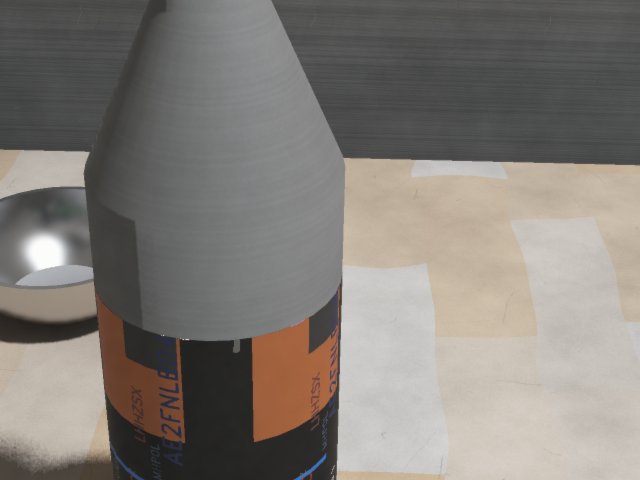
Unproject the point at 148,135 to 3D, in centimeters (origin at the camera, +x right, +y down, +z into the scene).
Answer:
(-4.6, -2.8, 31.9)

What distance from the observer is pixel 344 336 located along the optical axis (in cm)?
59.8

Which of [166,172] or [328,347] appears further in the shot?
[328,347]

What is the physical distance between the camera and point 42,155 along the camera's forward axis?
764 mm

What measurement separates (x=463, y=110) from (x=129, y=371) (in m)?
0.62

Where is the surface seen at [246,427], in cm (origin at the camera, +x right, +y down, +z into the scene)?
(-2.2, 5.5, 35.4)

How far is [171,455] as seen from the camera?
360 mm

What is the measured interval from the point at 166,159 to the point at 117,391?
0.09 m

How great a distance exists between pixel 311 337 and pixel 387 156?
24.02 inches

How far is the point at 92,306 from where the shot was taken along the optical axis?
1.889 ft

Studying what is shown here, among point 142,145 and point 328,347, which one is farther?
point 328,347

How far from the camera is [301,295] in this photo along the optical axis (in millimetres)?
341

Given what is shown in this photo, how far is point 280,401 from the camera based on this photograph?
354 mm

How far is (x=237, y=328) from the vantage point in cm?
33.5

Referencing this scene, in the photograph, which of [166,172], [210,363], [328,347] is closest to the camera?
[166,172]

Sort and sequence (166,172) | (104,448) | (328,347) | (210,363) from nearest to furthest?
(166,172) → (210,363) → (328,347) → (104,448)

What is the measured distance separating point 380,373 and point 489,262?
0.12 meters

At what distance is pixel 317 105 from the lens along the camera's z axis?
0.34m

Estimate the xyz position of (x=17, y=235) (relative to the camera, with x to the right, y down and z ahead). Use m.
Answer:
(-0.161, -0.002, 0.639)

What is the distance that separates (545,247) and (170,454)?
0.36 m

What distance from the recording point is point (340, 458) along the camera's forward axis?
519mm
